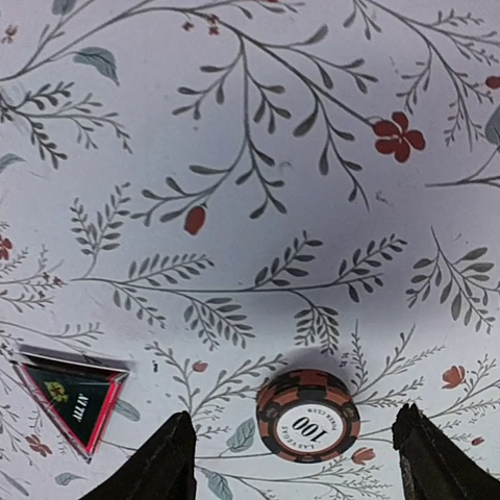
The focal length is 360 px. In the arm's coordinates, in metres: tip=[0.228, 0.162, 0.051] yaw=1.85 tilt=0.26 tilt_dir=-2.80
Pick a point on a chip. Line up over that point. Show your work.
Chip: at (307, 419)
Going straight down, the gripper lands at: (295, 368)
Error right in the picture ≈ 0.004 m
Error up in the picture ≈ -0.018 m
Picture right, in the arm's axes = (cos(yaw), sin(yaw)) = (cos(1.85), sin(1.85)) = (-0.276, 0.961)
Picture up, in the arm's axes = (-sin(yaw), cos(yaw)) = (-0.961, -0.276)
Move = error right × picture right + error up × picture up = 0.004 × (-0.276, 0.961) + (-0.018) × (-0.961, -0.276) = (0.016, 0.009) m
Target = tip + move = (0.228, 0.162) + (0.016, 0.009) = (0.244, 0.171) m
Length of the move = √(0.016² + 0.009²) = 0.018 m
Lined up to begin with (within 0.02 m)? 0.018 < 0.02, so yes
